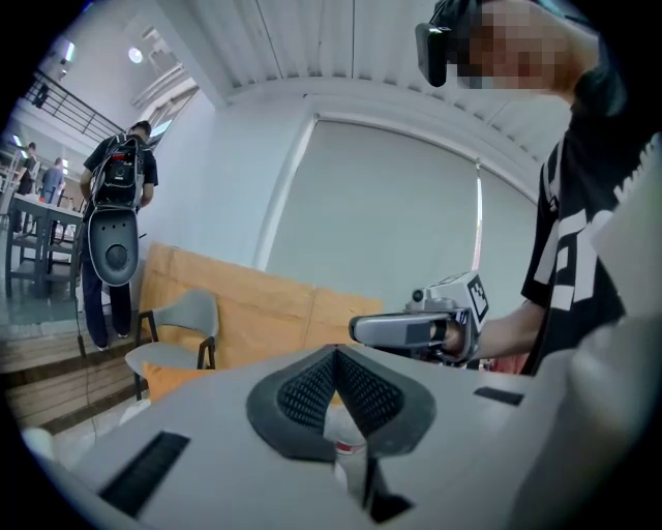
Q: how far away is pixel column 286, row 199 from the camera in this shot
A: Looks like 1.152 m.
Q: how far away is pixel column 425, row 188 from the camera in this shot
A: Looks like 1.143 m.
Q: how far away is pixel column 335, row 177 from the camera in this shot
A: Looks like 1.162 m.
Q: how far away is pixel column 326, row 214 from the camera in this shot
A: Looks like 1.138 m.
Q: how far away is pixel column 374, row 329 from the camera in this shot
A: Looks like 0.145 m.
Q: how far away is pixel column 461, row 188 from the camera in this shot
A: Looks like 1.140 m.
